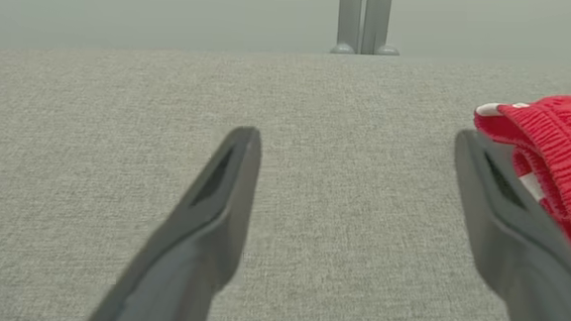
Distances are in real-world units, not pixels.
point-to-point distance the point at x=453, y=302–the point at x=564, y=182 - 0.073m.
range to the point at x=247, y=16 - 0.714m.
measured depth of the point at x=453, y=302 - 0.210m.
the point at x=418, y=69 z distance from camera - 0.398m.
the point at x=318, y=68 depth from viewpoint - 0.398m.
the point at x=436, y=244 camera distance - 0.235m.
